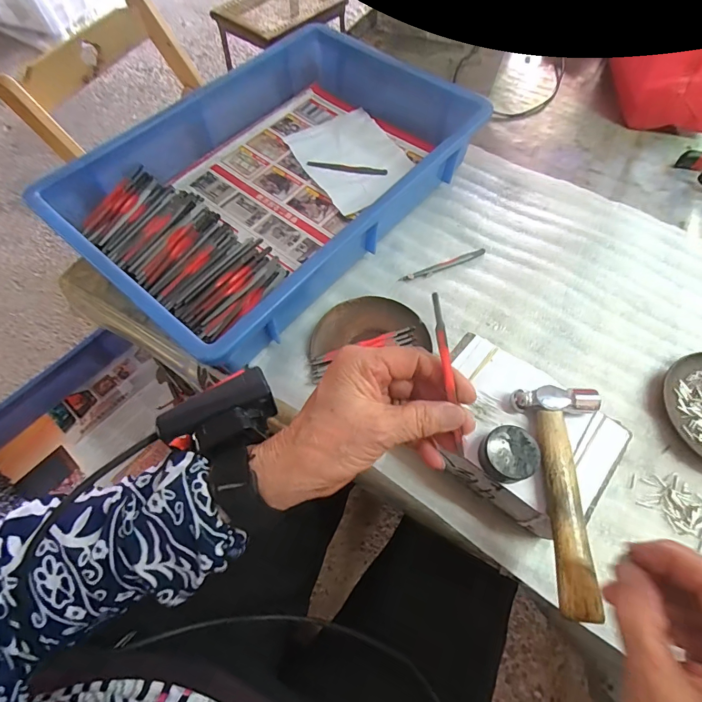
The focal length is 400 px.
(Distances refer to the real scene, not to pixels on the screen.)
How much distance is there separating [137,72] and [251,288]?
1566mm

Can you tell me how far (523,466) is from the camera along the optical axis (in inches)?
10.84

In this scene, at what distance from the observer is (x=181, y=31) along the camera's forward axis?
1.556 meters

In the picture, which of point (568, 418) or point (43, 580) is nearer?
point (43, 580)

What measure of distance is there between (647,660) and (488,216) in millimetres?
424

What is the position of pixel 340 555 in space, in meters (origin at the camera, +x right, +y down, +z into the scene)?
(-0.022, 0.410, 0.804)

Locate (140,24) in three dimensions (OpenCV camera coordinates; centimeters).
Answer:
(-38.6, -60.0, 73.6)

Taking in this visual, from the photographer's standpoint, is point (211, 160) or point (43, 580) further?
point (211, 160)

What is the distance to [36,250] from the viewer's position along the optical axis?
1064 millimetres

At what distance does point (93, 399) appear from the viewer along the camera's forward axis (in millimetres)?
663

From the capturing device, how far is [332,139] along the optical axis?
0.535 m

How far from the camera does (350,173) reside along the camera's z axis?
1.653 ft

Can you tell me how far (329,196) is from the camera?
1.571 feet

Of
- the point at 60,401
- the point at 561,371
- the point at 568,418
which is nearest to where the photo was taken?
the point at 568,418

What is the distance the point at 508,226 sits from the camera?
18.50 inches

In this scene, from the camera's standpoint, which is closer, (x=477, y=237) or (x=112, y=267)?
(x=112, y=267)

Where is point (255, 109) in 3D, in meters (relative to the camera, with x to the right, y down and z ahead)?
(-0.126, -0.319, 0.529)

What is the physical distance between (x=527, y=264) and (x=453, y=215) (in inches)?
4.14

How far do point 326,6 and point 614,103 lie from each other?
0.987 metres

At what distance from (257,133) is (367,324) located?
0.329m

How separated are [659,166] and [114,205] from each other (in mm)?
666

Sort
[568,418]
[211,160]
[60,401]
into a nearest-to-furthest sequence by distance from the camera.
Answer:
[568,418]
[211,160]
[60,401]

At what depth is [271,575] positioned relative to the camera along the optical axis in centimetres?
38.3
